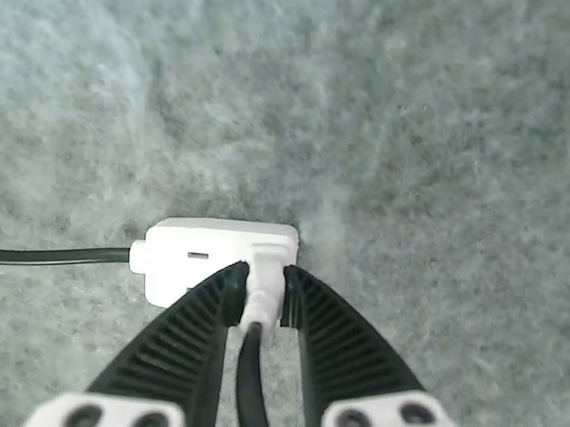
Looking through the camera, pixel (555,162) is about 129 mm away.
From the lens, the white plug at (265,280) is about 120 mm away.
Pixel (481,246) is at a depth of 139 mm.
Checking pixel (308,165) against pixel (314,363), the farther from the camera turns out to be pixel (308,165).
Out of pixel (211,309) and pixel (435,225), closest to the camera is pixel (211,309).
